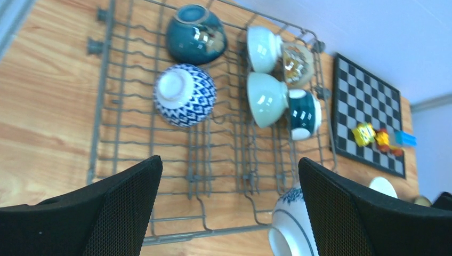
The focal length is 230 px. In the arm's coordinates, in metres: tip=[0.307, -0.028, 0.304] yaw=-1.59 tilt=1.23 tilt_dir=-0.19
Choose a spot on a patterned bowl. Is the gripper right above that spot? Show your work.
Patterned bowl: pixel (184, 95)
Going straight down, the gripper lands at: (156, 186)
Error right in the picture ≈ 0.014 m
Error up in the picture ≈ 0.137 m
Picture right, in the arm's axes = (cos(yaw), sin(yaw)) = (cos(-1.59), sin(-1.59)) = (-0.019, -1.000)
Picture up, in the arm's axes = (-sin(yaw), cos(yaw)) = (1.000, -0.019)
Move = error right × picture right + error up × picture up = 0.014 × (-0.019, -1.000) + 0.137 × (1.000, -0.019) = (0.137, -0.017) m
Goal = tip + move = (0.307, -0.028) + (0.137, -0.017) = (0.444, -0.045) m
Distance to move = √(0.137² + (-0.017)²) = 0.138 m
Lined up (within 0.02 m)? 0.138 ≥ 0.02, so no
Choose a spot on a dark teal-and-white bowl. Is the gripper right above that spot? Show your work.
Dark teal-and-white bowl: pixel (305, 113)
Going straight down, the gripper lands at: (156, 186)
Error right in the picture ≈ 0.251 m
Error up in the picture ≈ 0.147 m
Picture right, in the arm's axes = (cos(yaw), sin(yaw)) = (cos(-1.59), sin(-1.59)) = (-0.019, -1.000)
Picture up, in the arm's axes = (-sin(yaw), cos(yaw)) = (1.000, -0.019)
Move = error right × picture right + error up × picture up = 0.251 × (-0.019, -1.000) + 0.147 × (1.000, -0.019) = (0.142, -0.254) m
Goal = tip + move = (0.307, -0.028) + (0.142, -0.254) = (0.449, -0.282) m
Distance to move = √(0.142² + (-0.254)²) = 0.291 m
Lined up (within 0.02 m)? 0.291 ≥ 0.02, so no
